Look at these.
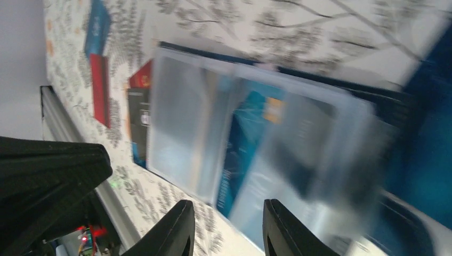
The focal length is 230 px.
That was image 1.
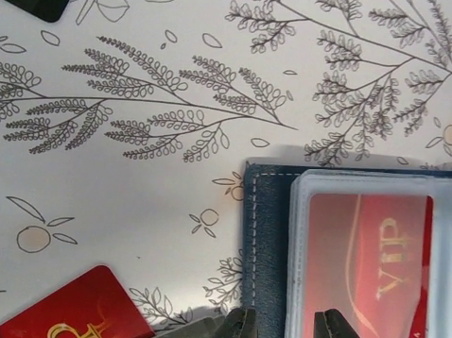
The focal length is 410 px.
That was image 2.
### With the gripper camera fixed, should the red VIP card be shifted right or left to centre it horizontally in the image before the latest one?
right

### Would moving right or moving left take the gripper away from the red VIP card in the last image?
left

